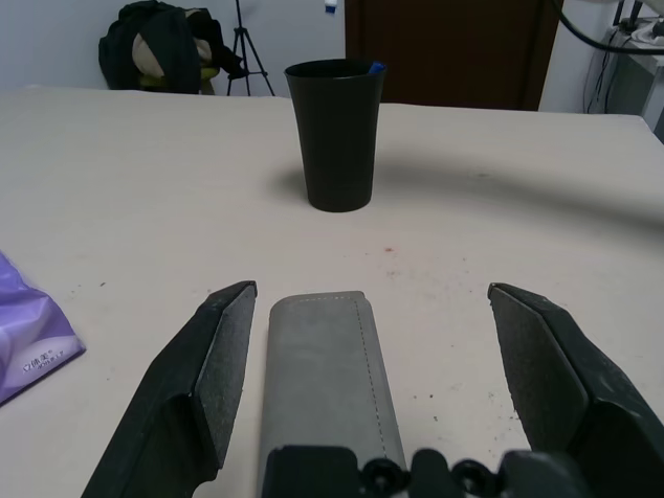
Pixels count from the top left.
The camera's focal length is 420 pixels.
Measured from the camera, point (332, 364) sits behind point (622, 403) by 5.0 inches.
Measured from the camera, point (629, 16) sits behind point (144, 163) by 46.3 inches.
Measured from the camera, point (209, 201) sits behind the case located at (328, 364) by 8.1 inches.
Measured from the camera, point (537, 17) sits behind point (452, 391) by 62.1 inches.
